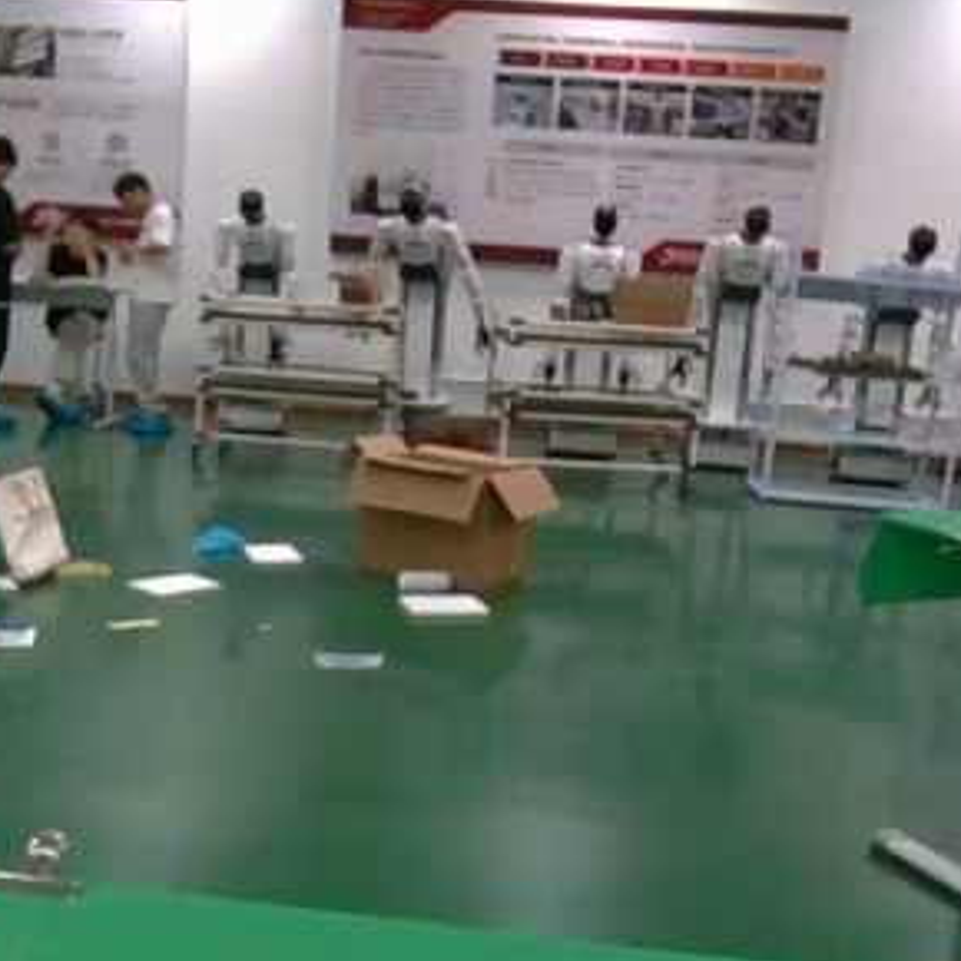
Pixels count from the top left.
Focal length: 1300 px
In reality, the box at (455, 511) is 0.41 meters wide.
At its longest, the box at (455, 511) measures roughly 0.64 meters.
